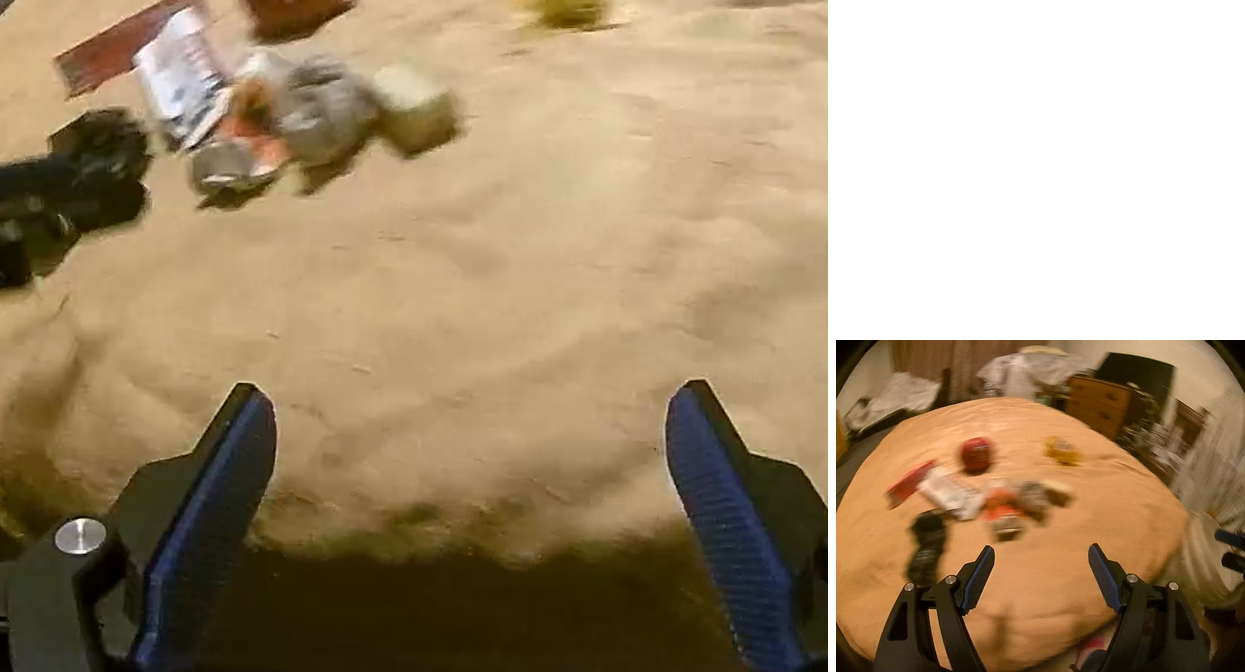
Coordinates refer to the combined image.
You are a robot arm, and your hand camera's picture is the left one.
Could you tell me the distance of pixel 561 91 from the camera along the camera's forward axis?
352 millimetres

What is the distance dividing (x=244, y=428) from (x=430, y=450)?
0.506 ft

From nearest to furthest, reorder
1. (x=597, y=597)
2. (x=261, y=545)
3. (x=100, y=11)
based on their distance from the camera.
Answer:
(x=597, y=597) → (x=261, y=545) → (x=100, y=11)

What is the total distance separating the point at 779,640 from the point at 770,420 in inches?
6.85

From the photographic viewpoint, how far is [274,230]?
1.155ft

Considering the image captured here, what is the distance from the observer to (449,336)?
0.28 metres

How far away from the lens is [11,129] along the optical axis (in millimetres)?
525

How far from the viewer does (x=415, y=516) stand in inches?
10.05

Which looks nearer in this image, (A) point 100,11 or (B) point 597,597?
(B) point 597,597

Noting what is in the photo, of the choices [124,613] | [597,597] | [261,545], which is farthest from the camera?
[261,545]

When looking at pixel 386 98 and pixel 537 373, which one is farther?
pixel 386 98

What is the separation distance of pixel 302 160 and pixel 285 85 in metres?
0.04

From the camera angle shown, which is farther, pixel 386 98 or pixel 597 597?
pixel 386 98

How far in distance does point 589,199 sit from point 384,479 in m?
0.15

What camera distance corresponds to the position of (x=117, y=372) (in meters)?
0.32

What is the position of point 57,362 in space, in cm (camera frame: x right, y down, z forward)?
(-18.4, 2.1, 33.7)

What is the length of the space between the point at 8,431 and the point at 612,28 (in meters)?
0.40

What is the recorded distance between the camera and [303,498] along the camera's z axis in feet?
0.88

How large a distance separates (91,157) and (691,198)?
0.36 m

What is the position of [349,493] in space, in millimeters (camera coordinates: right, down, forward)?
(-24, 60, 264)

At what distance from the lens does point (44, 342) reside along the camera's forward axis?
347mm

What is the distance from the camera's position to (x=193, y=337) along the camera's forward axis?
0.32 m

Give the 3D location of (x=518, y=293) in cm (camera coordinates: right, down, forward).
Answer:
(4.2, -1.7, 28.5)
